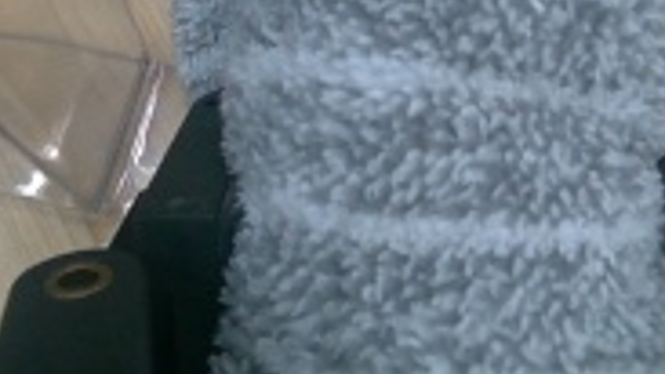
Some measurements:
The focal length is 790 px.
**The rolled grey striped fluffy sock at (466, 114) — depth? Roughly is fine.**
The depth is 71 mm.

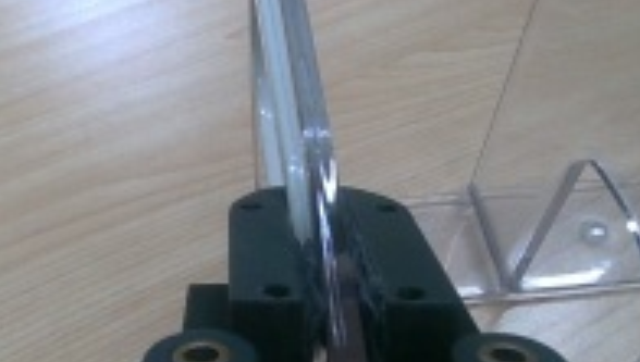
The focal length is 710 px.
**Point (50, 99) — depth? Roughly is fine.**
The depth is 302 mm.

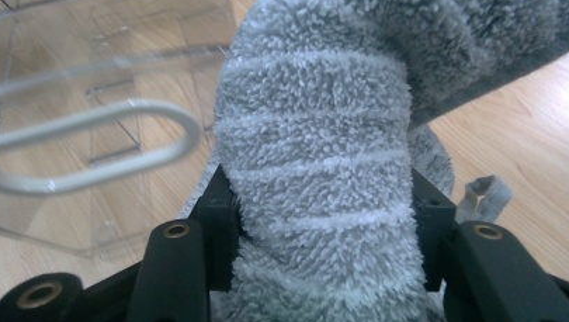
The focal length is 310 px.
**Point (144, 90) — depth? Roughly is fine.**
The depth is 283 mm.

